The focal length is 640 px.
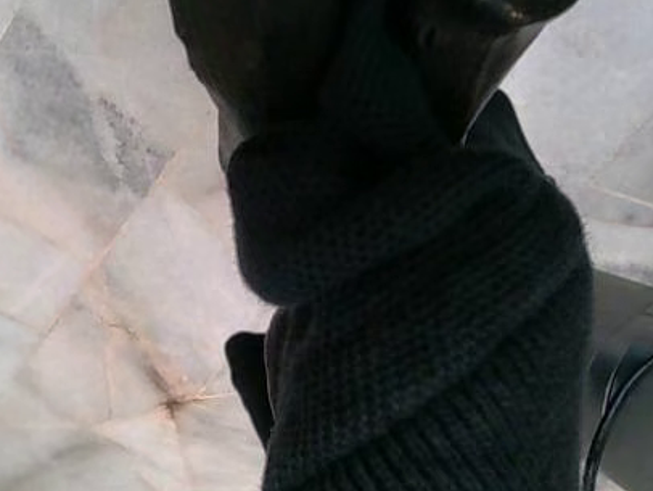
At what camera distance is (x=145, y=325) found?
893mm

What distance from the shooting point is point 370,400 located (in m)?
0.058

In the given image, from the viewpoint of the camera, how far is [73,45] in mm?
726

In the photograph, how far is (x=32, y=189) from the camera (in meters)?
0.794

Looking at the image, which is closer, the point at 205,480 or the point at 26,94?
the point at 26,94

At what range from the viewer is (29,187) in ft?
2.601

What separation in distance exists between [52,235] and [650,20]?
773mm

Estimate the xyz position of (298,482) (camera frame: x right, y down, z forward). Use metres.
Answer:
(-0.003, 0.023, 0.062)

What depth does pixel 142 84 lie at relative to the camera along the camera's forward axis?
29.61 inches

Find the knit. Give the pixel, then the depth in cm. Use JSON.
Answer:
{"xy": [425, 383], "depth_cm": 5.7}

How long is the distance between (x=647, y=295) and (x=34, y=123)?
0.705 meters

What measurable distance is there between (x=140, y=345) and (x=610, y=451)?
739mm

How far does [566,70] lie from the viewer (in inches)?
30.29

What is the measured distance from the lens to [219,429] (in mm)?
984

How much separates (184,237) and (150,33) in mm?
259

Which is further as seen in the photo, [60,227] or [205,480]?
[205,480]

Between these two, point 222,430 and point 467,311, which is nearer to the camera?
point 467,311

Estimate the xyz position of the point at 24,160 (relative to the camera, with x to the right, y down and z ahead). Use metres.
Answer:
(-0.374, -0.106, 0.778)
